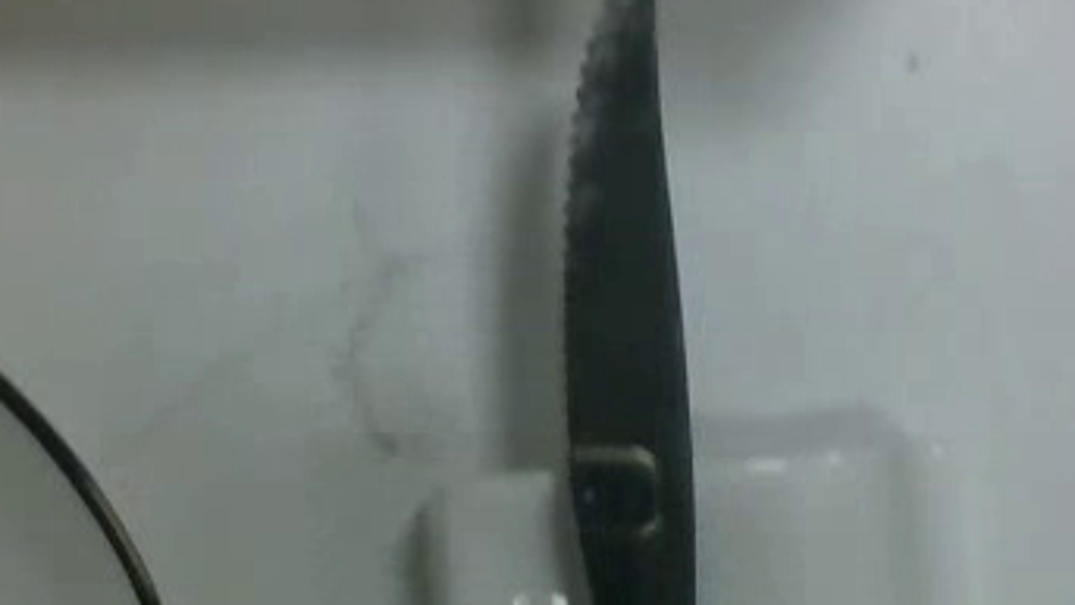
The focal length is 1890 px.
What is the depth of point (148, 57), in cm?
27.8
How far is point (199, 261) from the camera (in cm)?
27.4
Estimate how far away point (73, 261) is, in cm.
27.5
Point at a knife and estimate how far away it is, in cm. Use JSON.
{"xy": [622, 286], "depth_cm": 24.6}
